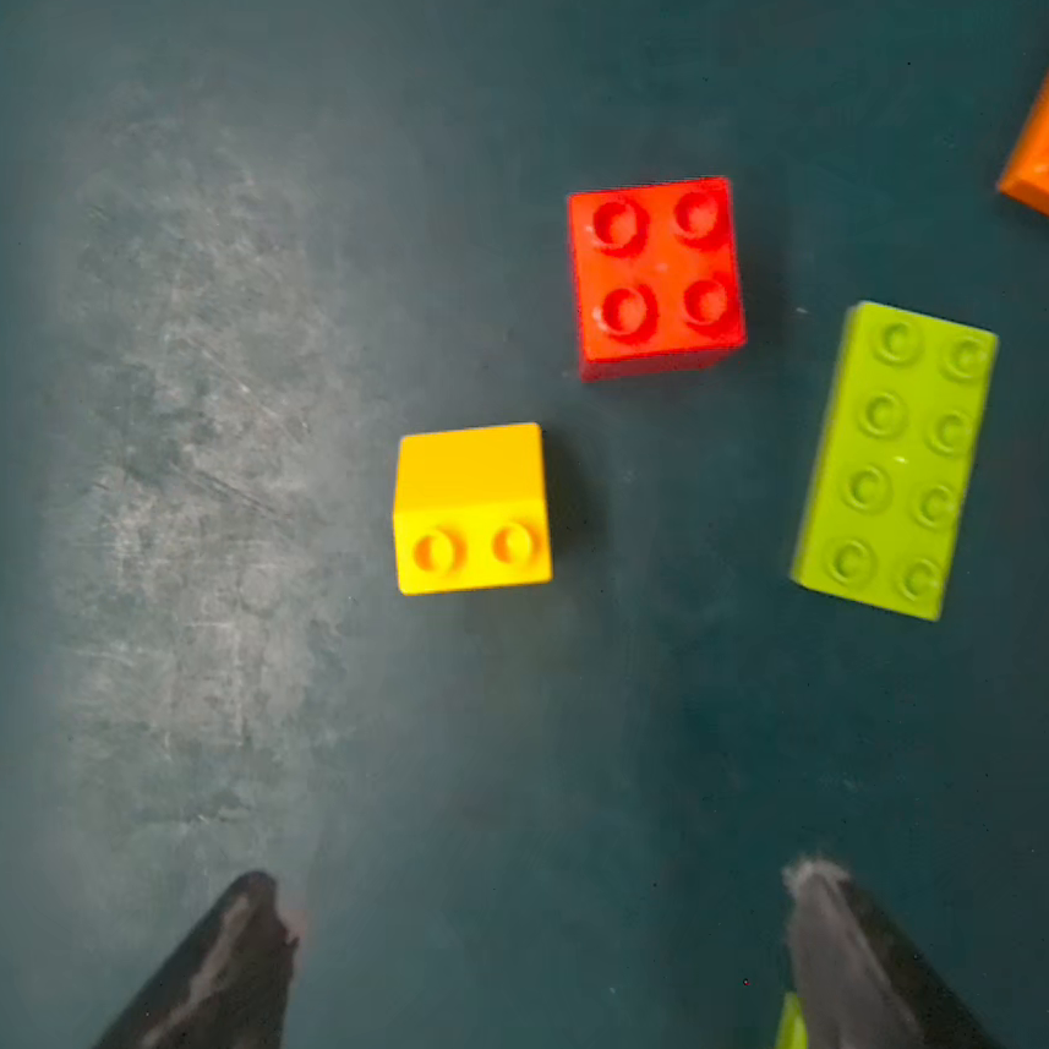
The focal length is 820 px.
What would you say the width of the lime green brick seen at column 914, row 364 is? (Unit: m)

0.035 m

What does the yellow brick seen at column 474, row 526 measure across? (Unit: m)

0.032 m

Using depth, how far is the lime green brick seen at column 914, row 364 from the yellow brick seen at column 474, row 526? (Unit: m)

Roughly 0.109 m.

depth from camera for the yellow brick seen at column 474, row 526
(Unit: m)

0.172 m or so.

